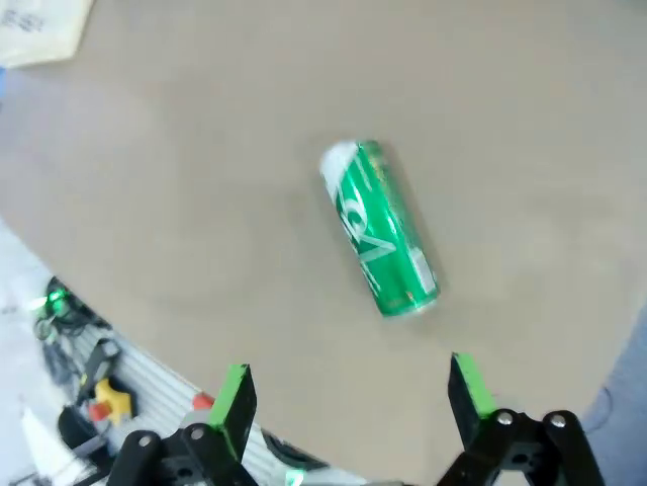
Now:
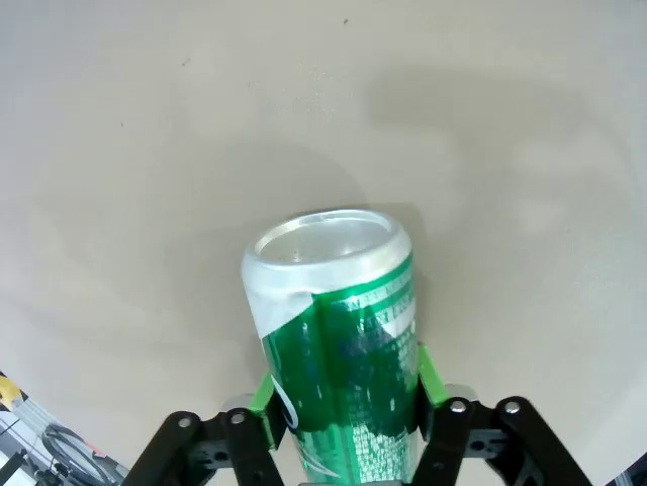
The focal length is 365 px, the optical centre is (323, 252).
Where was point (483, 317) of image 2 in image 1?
[427, 199]
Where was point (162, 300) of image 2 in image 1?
[270, 229]
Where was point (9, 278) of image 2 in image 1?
[166, 251]
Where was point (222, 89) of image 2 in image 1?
[295, 122]
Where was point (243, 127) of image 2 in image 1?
[305, 135]
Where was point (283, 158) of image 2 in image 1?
[322, 144]
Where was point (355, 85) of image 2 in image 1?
[345, 109]
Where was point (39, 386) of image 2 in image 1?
[168, 340]
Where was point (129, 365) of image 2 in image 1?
[246, 284]
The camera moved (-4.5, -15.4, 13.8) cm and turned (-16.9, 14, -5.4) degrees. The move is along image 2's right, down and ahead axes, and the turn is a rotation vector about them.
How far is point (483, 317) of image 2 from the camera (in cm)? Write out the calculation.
Same point in image 1: (427, 199)
Lens distortion: too large to triangulate
Depth by eye: about 14.6 cm
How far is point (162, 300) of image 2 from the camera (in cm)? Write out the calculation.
Same point in image 1: (270, 229)
Lens distortion: too large to triangulate
Depth by eye: about 17.1 cm
